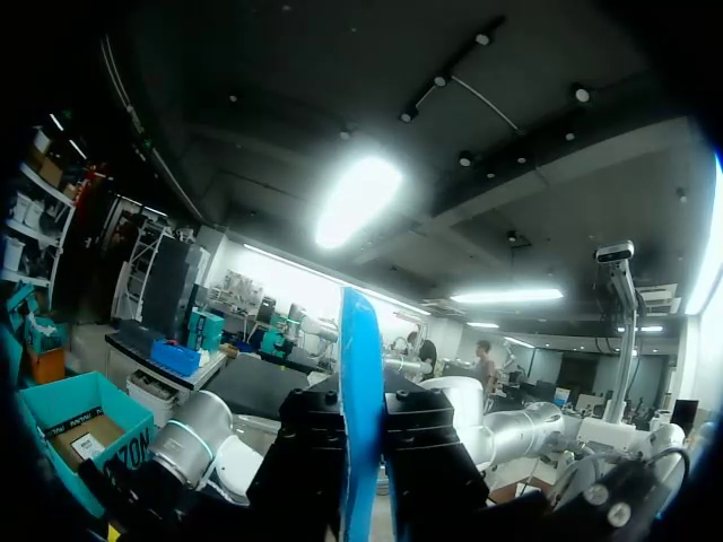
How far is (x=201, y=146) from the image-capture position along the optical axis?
2.490m

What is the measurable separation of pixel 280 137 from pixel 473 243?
2.670 m

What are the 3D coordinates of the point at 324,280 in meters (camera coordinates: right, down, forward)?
(-1.075, 0.049, 5.593)

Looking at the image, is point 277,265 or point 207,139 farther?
point 277,265

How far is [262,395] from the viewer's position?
120.4cm

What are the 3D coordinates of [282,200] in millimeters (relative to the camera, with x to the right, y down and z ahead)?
(-1466, -1314, 3677)

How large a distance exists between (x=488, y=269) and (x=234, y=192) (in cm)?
486.0

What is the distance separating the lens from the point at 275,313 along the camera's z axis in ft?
16.454

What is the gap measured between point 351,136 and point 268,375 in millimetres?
2221

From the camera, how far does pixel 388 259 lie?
4.829 metres

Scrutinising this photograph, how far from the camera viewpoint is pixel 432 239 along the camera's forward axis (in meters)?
3.524

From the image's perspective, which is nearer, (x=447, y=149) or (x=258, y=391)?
(x=258, y=391)

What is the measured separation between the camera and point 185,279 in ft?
4.258

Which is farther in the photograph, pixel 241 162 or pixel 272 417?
pixel 241 162

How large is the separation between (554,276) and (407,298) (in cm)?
330.7

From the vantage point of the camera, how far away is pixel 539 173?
51.39 inches

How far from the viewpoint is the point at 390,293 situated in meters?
5.485
